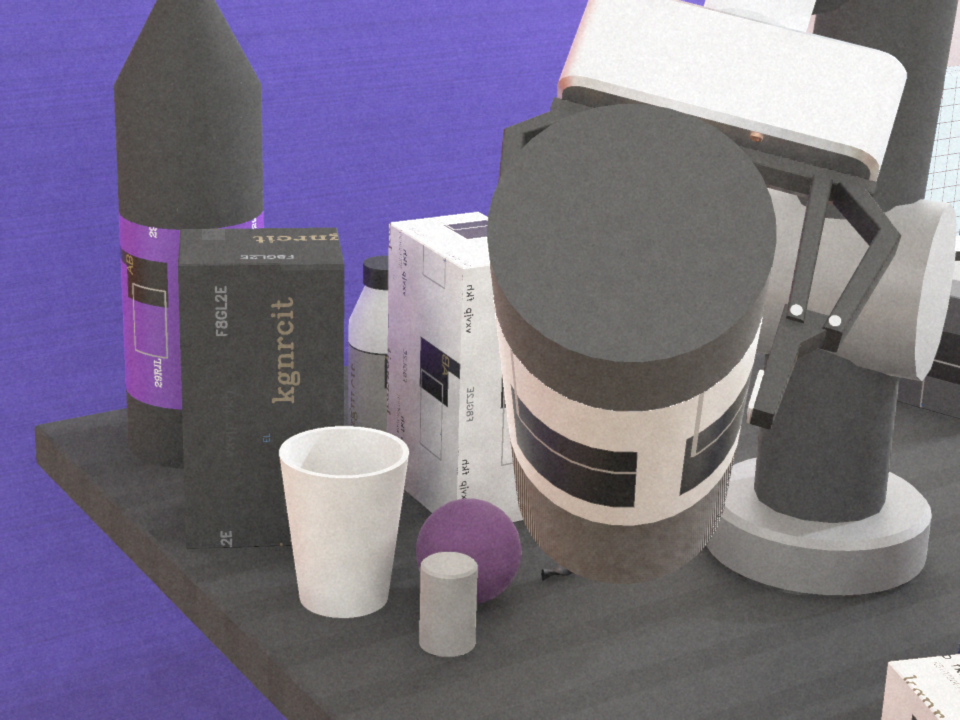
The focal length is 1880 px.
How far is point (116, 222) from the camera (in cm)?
135.2
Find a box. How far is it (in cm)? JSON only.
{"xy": [447, 364], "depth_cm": 107.2}
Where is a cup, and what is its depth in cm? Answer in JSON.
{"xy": [344, 515], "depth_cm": 96.9}
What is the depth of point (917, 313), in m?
0.970
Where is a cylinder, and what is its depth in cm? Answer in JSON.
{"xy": [448, 604], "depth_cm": 95.0}
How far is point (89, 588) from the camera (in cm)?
143.6
